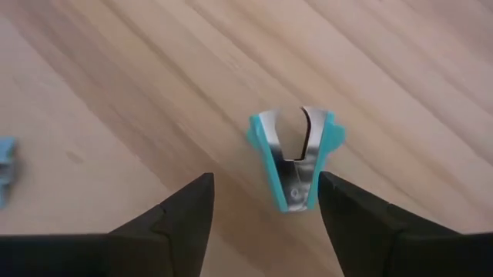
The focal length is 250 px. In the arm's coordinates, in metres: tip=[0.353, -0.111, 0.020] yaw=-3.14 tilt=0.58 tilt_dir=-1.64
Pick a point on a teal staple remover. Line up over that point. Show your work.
Teal staple remover: at (293, 173)
Where the gripper would land: (259, 185)
Gap right in the picture: about 0.017 m
Gap up in the picture: about 0.006 m
Picture right, in the arm's axes = (cos(yaw), sin(yaw)) = (cos(-3.14), sin(-3.14)) = (-1.000, -0.002)
Picture up, in the arm's axes = (-sin(yaw), cos(yaw)) = (0.002, -1.000)
Move = gap right * picture right + gap up * picture up = 0.017 * (-1.000, -0.002) + 0.006 * (0.002, -1.000) = (-0.017, -0.006) m
Target = tip + move = (0.353, -0.111) + (-0.017, -0.006) = (0.336, -0.117) m
Length of the move = sqrt((-0.017)^2 + (-0.006)^2) = 0.018 m
Lined up to begin with (within 0.02 m)? 0.018 < 0.02, so yes
